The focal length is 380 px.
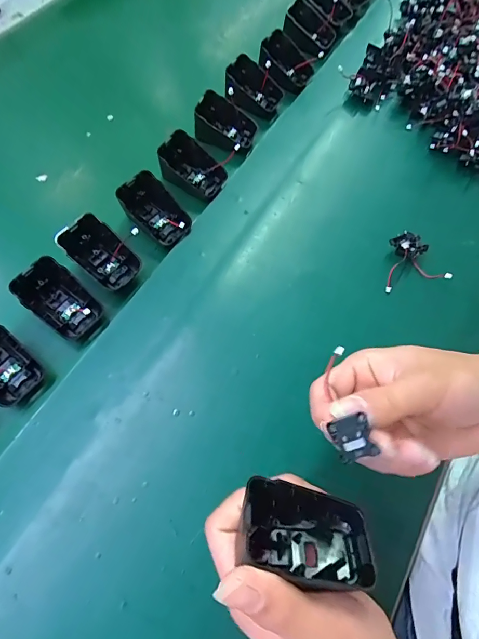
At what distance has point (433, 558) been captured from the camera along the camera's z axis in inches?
13.58

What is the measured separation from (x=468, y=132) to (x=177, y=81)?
910mm

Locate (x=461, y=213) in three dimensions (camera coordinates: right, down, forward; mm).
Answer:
(236, -113, 405)

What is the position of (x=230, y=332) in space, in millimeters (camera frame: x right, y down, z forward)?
(-8, 11, 340)

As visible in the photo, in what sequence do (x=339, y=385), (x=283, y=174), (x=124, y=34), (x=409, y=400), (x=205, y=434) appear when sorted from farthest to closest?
(x=124, y=34)
(x=283, y=174)
(x=205, y=434)
(x=339, y=385)
(x=409, y=400)

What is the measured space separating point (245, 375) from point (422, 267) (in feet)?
0.685

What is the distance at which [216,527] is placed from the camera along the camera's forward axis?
0.687 feet

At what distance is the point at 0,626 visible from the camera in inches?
9.56

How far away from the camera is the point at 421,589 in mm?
342

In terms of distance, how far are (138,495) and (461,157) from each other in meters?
0.468

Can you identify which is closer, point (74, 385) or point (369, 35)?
point (74, 385)

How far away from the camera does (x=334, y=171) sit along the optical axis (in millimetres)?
425

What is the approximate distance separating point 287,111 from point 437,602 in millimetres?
540

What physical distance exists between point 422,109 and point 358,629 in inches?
20.00

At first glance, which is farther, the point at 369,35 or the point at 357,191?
the point at 369,35

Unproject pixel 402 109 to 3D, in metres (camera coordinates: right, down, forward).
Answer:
(0.200, -0.258, 0.466)

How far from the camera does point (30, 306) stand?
1.042 ft

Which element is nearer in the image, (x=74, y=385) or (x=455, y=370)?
(x=455, y=370)

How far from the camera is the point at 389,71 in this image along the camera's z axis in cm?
46.8

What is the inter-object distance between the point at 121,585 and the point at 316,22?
26.30 inches

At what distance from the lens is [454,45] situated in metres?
0.427

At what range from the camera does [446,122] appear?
441 millimetres

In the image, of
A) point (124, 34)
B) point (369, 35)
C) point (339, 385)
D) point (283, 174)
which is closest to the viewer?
point (339, 385)
